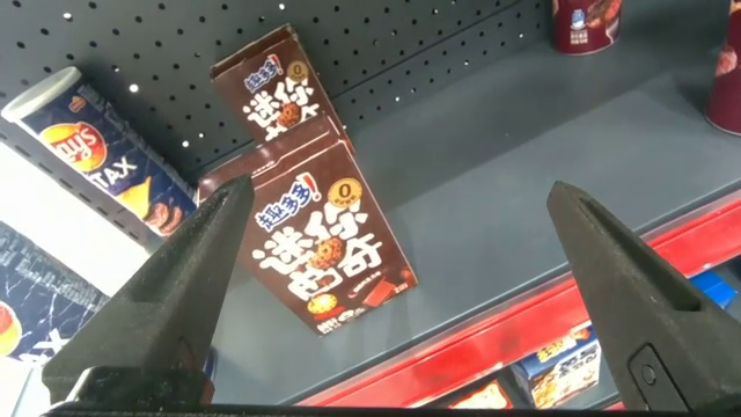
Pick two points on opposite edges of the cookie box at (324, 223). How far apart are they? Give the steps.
Real size: about 9.1 cm
Opposite edges: (244, 265), (373, 198)
Apparent size = sqrt((373 - 244)^2 + (265 - 198)^2) = 145 px
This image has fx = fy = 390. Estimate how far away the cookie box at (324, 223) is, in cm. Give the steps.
Depth = focal length * real size / apparent size = 390 * 9.1 / 145 = 24.5 cm
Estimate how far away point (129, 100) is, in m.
0.393
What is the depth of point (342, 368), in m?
0.292
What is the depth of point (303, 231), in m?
0.237
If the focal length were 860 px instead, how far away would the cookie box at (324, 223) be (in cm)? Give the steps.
Depth = focal length * real size / apparent size = 860 * 9.1 / 145 = 54.0 cm
